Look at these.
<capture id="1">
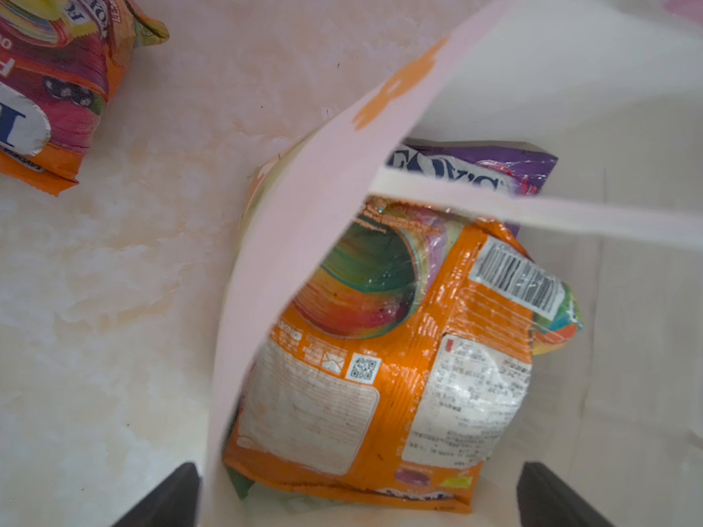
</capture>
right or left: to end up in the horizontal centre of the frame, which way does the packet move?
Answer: right
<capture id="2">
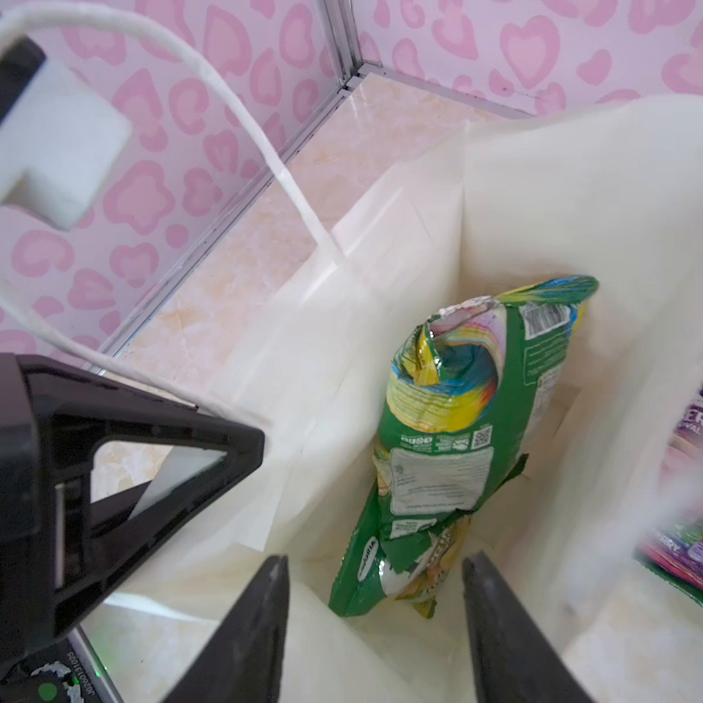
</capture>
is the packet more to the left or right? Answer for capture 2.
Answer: right
